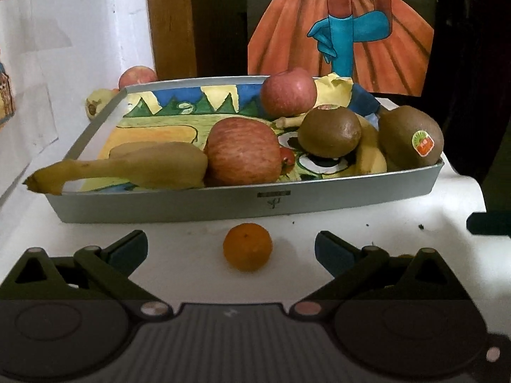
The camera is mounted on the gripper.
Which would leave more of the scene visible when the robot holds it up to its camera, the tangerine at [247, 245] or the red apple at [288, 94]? the tangerine
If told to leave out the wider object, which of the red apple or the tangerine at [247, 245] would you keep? the tangerine
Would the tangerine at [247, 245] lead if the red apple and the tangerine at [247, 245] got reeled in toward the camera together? yes
